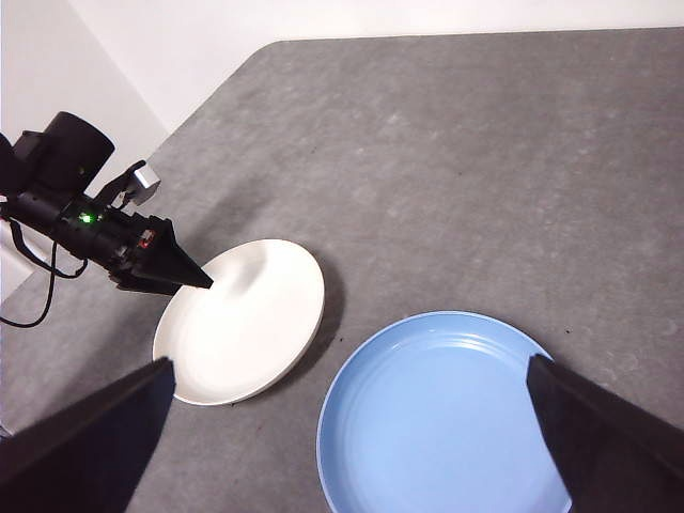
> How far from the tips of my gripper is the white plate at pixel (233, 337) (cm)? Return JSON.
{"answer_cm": 41.8}
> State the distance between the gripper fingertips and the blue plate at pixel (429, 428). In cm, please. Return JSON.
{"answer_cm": 29.3}
